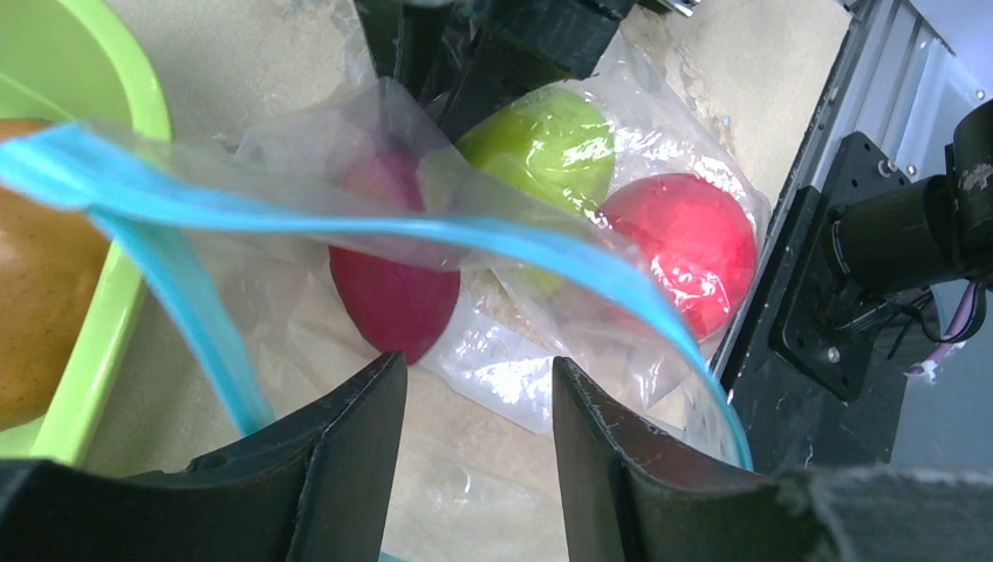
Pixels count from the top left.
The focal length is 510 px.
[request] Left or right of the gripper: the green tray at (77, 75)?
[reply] Left, as far as I can tell.
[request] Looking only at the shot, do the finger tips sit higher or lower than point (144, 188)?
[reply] The finger tips are lower in the shot.
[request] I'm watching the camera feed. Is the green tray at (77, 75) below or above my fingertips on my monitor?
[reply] The green tray at (77, 75) appears above the fingertips in the image.
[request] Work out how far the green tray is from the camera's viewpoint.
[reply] Depth: 15.5 cm.
